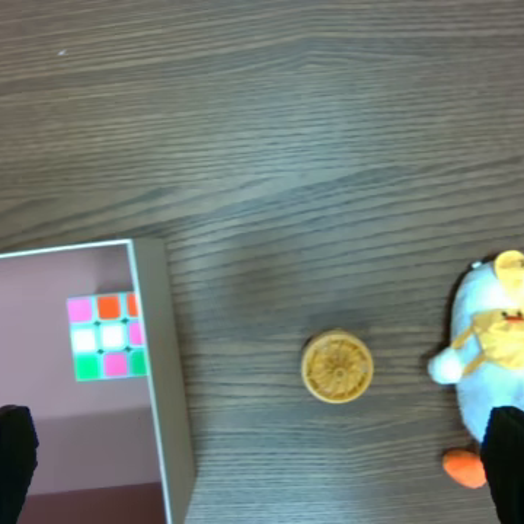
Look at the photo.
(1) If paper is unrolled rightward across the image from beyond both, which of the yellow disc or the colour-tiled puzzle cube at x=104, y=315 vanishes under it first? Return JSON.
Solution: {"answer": "the colour-tiled puzzle cube"}
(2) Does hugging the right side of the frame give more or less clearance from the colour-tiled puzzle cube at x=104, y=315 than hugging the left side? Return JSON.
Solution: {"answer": "more"}
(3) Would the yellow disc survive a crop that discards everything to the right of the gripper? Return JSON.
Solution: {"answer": "no"}
